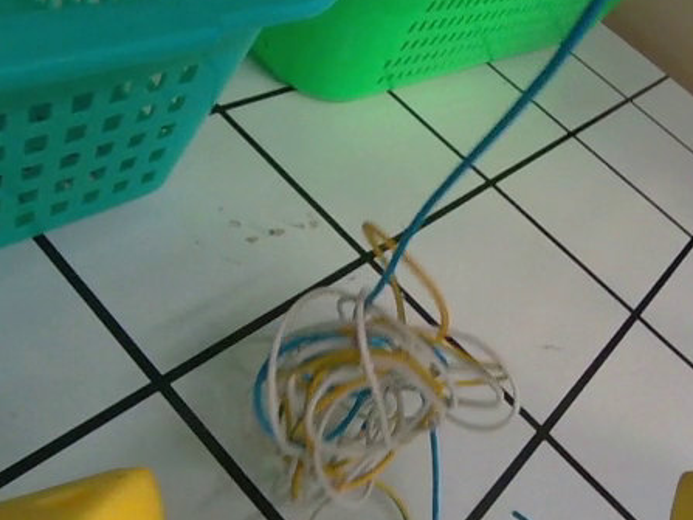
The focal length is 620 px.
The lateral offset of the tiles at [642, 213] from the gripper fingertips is 139 mm to the right.
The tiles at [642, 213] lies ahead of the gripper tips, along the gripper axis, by 279 mm.
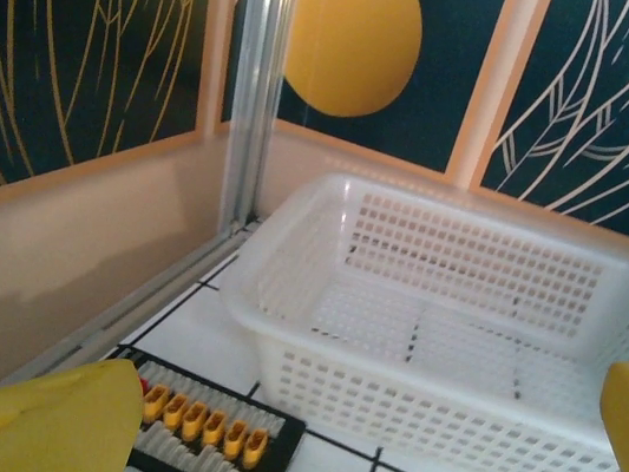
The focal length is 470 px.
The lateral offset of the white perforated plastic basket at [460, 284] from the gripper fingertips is 98 mm to the right.
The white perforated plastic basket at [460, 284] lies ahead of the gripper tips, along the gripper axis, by 336 mm.
